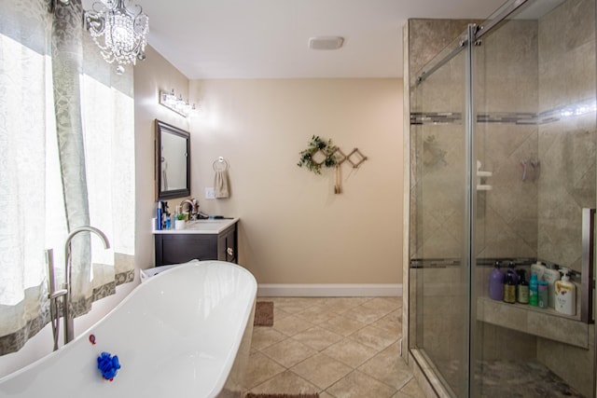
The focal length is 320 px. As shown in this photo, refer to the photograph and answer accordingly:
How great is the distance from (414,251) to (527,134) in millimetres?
1045

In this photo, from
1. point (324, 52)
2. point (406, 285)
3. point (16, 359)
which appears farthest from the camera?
point (324, 52)

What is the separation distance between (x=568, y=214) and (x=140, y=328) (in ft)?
7.42

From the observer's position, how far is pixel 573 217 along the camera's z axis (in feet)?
4.60

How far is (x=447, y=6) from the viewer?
211cm

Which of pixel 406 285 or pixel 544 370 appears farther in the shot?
pixel 406 285

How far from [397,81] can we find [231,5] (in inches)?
85.1

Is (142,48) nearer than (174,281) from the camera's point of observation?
Yes

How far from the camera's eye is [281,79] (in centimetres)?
359

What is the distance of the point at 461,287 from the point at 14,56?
2359 mm

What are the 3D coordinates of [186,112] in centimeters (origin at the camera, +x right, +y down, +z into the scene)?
(-119, -92, 333)

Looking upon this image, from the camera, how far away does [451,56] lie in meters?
1.89

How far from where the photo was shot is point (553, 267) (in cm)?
155

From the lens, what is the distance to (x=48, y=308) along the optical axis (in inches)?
56.0

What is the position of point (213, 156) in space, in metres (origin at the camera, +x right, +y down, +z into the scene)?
(-0.98, -0.49, 3.61)

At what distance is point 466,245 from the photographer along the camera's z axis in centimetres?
174

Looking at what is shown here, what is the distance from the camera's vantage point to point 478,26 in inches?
65.4

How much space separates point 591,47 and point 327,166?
2469 mm

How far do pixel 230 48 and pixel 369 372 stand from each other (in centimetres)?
281

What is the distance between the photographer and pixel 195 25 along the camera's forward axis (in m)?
2.35

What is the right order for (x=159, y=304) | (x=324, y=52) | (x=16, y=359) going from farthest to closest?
(x=324, y=52)
(x=159, y=304)
(x=16, y=359)

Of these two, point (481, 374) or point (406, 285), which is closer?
point (481, 374)

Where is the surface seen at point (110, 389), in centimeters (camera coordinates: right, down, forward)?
(-88, 90, 149)
